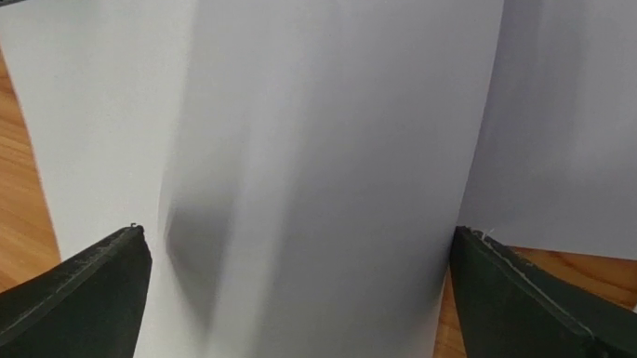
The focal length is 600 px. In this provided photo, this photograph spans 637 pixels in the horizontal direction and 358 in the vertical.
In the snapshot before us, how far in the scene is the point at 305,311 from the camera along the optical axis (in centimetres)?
16.6

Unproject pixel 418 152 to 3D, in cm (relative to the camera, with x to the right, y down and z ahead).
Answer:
(2.5, -0.7, 15.3)

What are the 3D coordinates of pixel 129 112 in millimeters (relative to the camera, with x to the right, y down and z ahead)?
(-65, -23, 203)

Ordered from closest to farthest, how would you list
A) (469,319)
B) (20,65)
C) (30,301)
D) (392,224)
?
1. (30,301)
2. (469,319)
3. (392,224)
4. (20,65)

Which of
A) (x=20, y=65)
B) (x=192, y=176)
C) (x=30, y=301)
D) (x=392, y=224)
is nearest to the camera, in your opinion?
(x=30, y=301)

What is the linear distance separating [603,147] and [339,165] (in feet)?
0.207

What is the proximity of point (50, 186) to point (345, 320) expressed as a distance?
0.141 m

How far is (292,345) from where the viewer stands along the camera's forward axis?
16.9 centimetres

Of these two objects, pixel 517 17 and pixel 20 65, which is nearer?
pixel 517 17

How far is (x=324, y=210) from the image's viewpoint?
0.531 feet

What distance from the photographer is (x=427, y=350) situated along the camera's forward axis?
0.174 metres

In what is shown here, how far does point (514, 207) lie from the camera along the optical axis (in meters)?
0.150

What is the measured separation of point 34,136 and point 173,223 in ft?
0.278

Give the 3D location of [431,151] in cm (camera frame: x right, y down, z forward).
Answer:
(2.8, -0.7, 15.3)

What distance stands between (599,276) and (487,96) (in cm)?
5.1

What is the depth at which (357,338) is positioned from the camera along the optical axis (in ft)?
0.545

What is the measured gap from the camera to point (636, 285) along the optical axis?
14.3 cm

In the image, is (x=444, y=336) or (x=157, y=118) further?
(x=157, y=118)

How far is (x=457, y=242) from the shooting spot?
0.146 metres

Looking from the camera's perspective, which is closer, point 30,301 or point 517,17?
point 30,301

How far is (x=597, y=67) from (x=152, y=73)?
131mm

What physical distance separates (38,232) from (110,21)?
0.107 metres

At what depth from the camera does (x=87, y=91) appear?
0.691 feet
